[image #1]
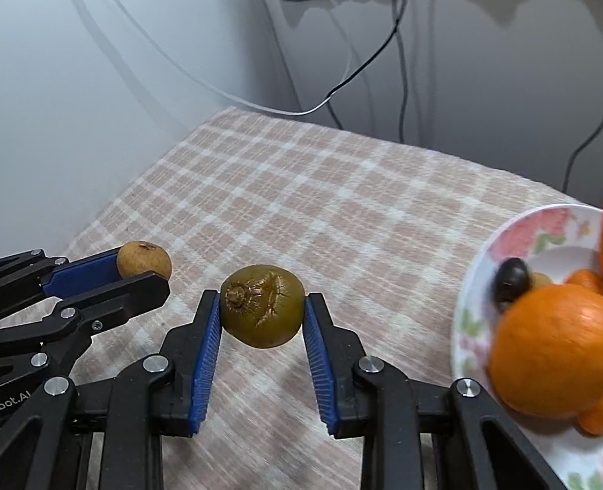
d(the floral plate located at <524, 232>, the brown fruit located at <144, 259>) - 21.9 centimetres
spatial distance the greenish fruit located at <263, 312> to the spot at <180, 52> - 40.7 centimetres
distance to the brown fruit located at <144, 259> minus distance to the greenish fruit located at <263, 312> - 3.3 centimetres
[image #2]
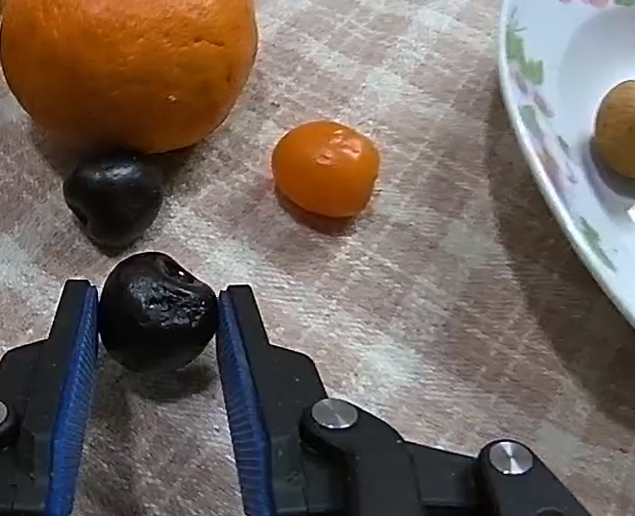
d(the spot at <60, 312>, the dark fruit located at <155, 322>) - 2.0 centimetres
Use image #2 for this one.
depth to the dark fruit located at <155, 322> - 11.7 centimetres
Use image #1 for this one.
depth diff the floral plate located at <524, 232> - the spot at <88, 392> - 10.8 centimetres
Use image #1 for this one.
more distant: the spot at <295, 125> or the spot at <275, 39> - the spot at <275, 39>
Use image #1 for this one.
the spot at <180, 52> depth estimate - 36.7 centimetres
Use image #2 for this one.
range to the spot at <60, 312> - 10.4 centimetres
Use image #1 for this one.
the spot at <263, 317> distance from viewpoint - 11.0 centimetres
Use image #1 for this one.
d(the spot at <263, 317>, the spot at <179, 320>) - 15.2 centimetres
